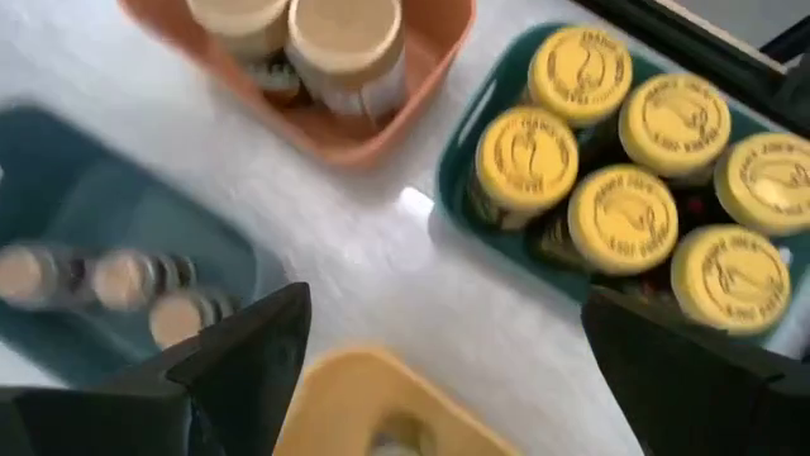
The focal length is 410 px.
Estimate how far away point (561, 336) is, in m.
0.295
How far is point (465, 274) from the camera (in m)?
0.306
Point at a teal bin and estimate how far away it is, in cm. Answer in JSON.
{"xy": [82, 200], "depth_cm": 30.9}
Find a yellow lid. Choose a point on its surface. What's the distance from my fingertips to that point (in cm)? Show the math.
Where the fingertips would meet: at (447, 299), depth: about 10.9 cm
Yellow lid: at (580, 71), depth: about 20.9 cm
Ahead = object depth - fingertip depth = 20.9 - 10.9 = 10.0 cm
Right of the fingertips: about 7.8 cm
Down from the fingertips: about -9.9 cm
Total distance = sqrt(ahead^2 + right^2 + down^2) = sqrt(10.0^2 + 7.8^2 + (-9.9)^2) = 16.1 cm
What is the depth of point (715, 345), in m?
0.070
